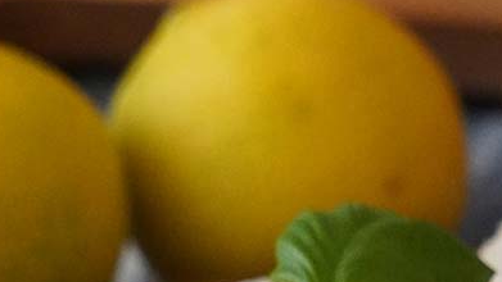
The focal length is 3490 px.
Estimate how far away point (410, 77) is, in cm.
56.1
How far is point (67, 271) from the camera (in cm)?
54.4
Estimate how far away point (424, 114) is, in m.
0.560
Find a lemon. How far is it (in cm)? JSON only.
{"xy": [279, 124], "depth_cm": 54.8}
